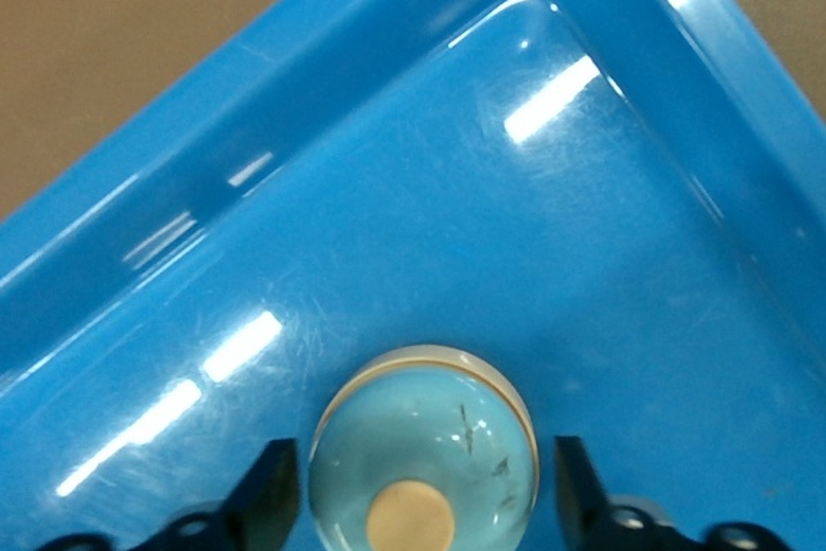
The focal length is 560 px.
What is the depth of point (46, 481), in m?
0.172
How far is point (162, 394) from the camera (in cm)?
17.0
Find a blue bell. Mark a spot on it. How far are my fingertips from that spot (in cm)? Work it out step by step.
Where the fingertips would meet: pixel (424, 458), depth: about 16.4 cm
Blue bell: pixel (424, 470), depth: about 13.0 cm
Ahead = object depth - fingertip depth = 13.0 - 16.4 = -3.4 cm
Right of the fingertips: about 0.2 cm
Down from the fingertips: about -0.9 cm
Straight-line distance = sqrt(ahead^2 + right^2 + down^2) = sqrt((-3.4)^2 + 0.2^2 + (-0.9)^2) = 3.5 cm
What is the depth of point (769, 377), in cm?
16.3
